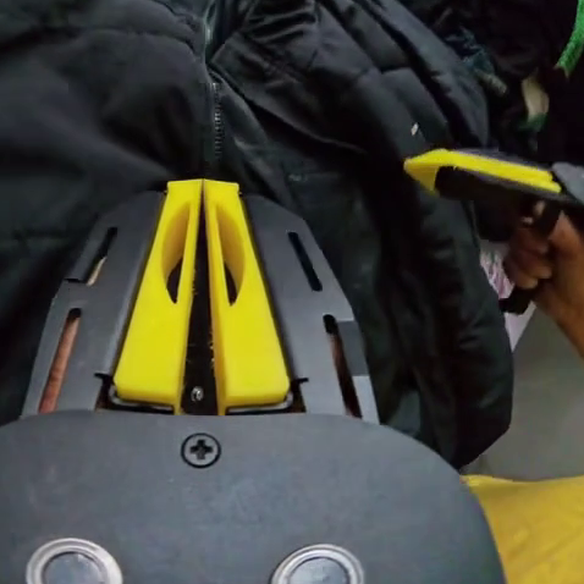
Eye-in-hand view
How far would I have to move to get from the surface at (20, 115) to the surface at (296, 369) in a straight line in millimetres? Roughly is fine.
224 mm
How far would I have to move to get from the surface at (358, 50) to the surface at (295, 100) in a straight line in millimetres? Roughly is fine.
125 mm
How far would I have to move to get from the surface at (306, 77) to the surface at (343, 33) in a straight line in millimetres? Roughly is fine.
106 mm
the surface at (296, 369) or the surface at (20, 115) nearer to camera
the surface at (296, 369)
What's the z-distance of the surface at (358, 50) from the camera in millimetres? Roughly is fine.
355 mm
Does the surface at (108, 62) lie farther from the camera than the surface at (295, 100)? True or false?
false
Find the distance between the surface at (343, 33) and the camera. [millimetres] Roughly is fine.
352 mm
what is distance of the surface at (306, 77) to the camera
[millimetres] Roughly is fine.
325 mm
